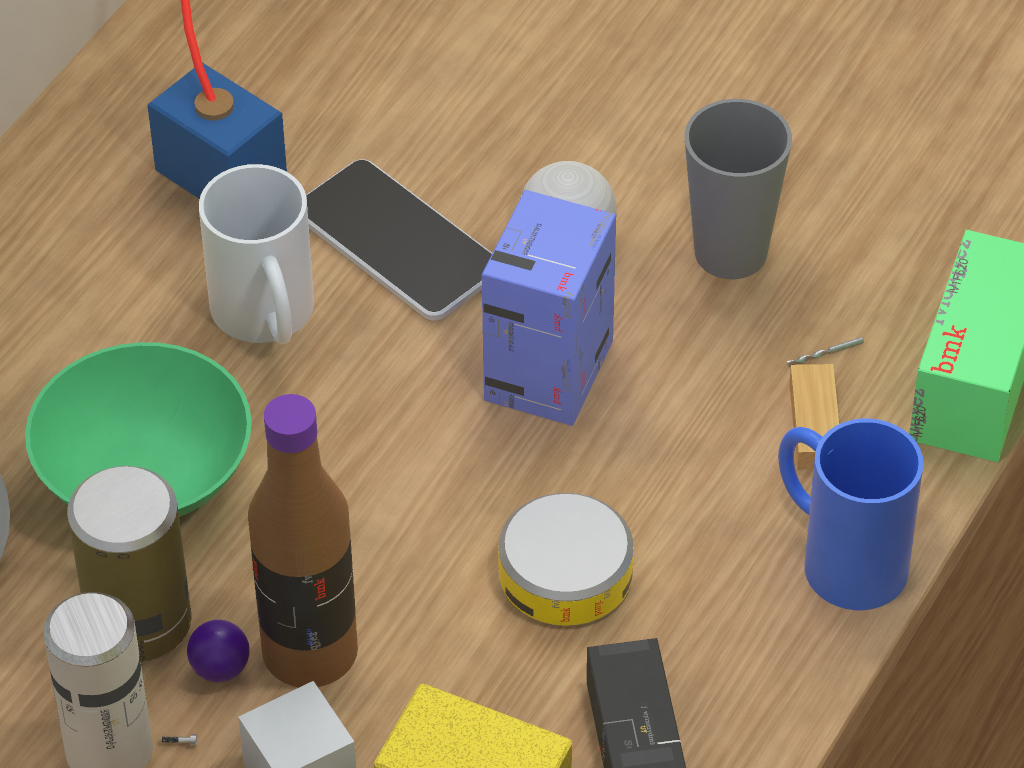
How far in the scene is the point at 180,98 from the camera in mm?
2402

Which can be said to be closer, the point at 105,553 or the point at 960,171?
the point at 105,553

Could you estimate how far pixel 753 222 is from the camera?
2336 mm

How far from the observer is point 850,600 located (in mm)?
2200

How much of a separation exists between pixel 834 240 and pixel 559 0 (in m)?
0.302

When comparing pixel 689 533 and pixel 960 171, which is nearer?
pixel 689 533

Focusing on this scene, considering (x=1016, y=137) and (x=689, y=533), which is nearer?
(x=689, y=533)

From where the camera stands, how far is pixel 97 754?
82.45 inches

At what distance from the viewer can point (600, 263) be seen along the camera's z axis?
7.377ft

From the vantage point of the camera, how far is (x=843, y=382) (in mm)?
2326

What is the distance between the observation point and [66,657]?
2.025 meters

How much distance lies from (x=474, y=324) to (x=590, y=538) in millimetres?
224

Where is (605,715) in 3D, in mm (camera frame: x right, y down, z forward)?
(56, 199, 2109)

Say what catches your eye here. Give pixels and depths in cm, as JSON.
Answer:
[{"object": "bowl", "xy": [141, 420], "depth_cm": 230.1}, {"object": "can", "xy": [98, 682], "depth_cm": 203.8}]

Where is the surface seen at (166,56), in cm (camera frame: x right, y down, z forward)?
(-24.9, -23.6, 252.6)

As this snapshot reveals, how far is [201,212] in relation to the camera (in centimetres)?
229.3

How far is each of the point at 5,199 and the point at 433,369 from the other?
1.108 feet

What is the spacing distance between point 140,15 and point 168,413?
0.386m
